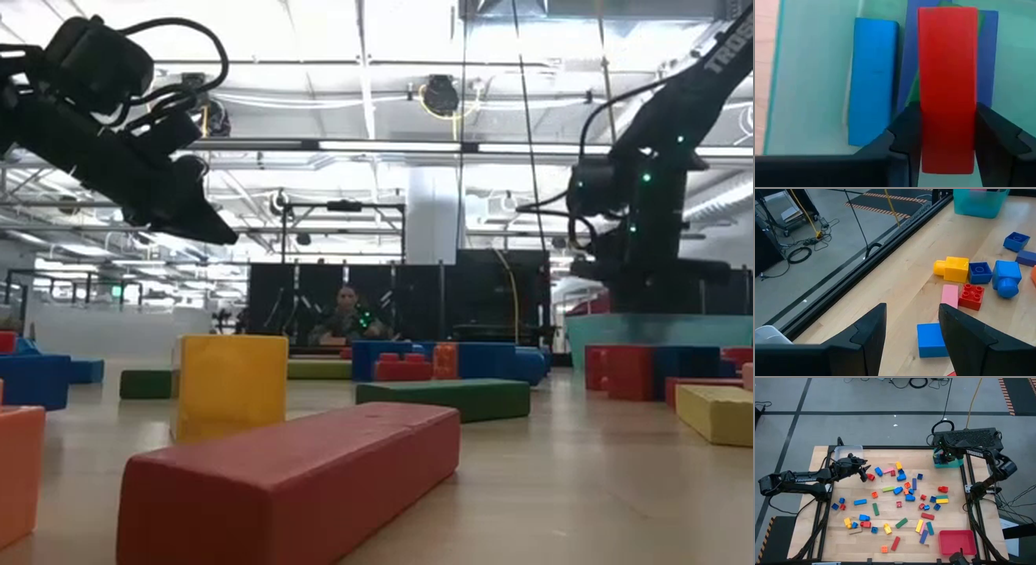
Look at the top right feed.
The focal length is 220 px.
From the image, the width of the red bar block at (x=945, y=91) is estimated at 23 millimeters.
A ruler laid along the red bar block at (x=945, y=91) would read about 72 millimeters.
